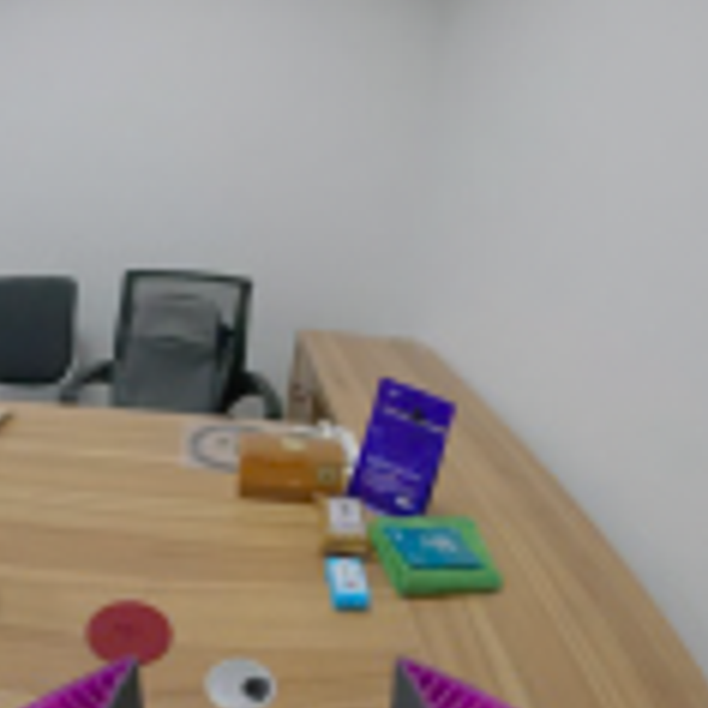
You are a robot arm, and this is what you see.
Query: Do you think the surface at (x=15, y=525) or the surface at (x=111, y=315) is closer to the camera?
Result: surface at (x=15, y=525)
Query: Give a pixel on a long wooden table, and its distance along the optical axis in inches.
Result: (x=201, y=555), 23.3 in
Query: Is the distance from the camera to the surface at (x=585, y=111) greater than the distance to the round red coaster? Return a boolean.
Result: True
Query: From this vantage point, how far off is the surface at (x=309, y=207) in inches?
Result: 77.7
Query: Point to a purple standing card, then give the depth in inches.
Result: (x=405, y=447), 30.0 in
